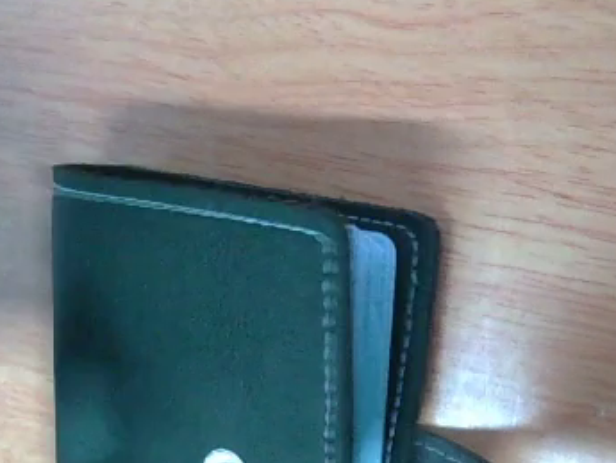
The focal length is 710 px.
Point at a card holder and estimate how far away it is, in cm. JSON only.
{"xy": [200, 294], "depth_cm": 11.9}
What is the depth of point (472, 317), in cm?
12.8
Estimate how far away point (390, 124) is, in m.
0.13
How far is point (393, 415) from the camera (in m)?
0.12
